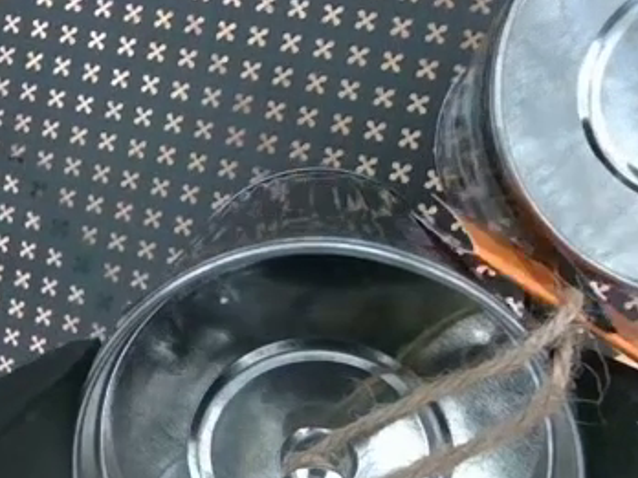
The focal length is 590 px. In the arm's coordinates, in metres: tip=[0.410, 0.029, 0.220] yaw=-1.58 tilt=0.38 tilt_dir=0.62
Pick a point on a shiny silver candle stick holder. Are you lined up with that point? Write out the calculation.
Shiny silver candle stick holder: pixel (327, 436)
Where the gripper would land: (312, 355)
Error right in the picture ≈ 0.006 m
Error up in the picture ≈ -0.005 m
Picture right, in the arm's axes = (cos(yaw), sin(yaw)) = (cos(-1.58), sin(-1.58)) = (-0.009, -1.000)
Picture up, in the arm's axes = (-sin(yaw), cos(yaw)) = (1.000, -0.009)
Move = error right × picture right + error up × picture up = 0.006 × (-0.009, -1.000) + (-0.005) × (1.000, -0.009) = (-0.005, -0.006) m
Target = tip + move = (0.410, 0.029) + (-0.005, -0.006) = (0.405, 0.023) m
Distance to move = √((-0.005)² + (-0.006)²) = 0.008 m
Lined up (within 0.02 m)? 0.008 < 0.02, so yes
